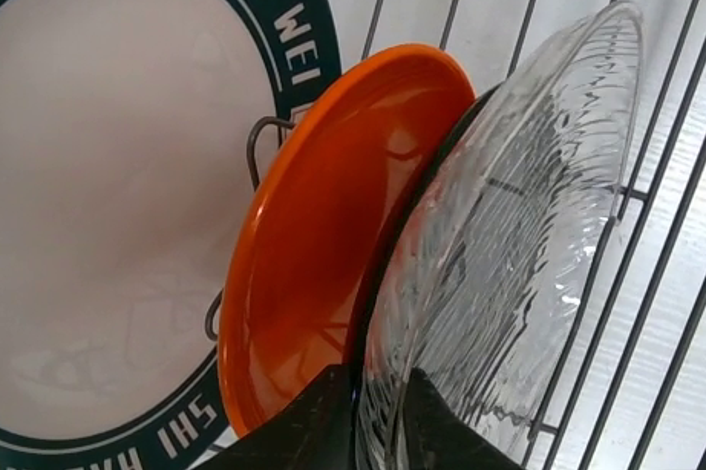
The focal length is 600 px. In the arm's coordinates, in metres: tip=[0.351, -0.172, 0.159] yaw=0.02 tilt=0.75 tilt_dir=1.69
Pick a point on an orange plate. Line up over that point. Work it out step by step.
Orange plate: at (331, 198)
Where the gripper would land: (371, 378)
Offset right in the image ≈ -0.017 m
Offset up in the image ≈ 0.046 m
Image right, in the arm's axes = (cos(yaw), sin(yaw)) = (cos(0.02), sin(0.02)) = (1.000, 0.020)
Image up, in the arm's axes = (-sin(yaw), cos(yaw)) = (-0.020, 1.000)
Move = offset right × image right + offset up × image up = -0.017 × (1.000, 0.020) + 0.046 × (-0.020, 1.000) = (-0.018, 0.046) m
New position = tip + move = (0.351, -0.172) + (-0.018, 0.046) = (0.333, -0.126) m
Distance to move = √((-0.018)² + 0.046²) = 0.049 m
Already lined up (within 0.02 m)? 0.049 ≥ 0.02, so no
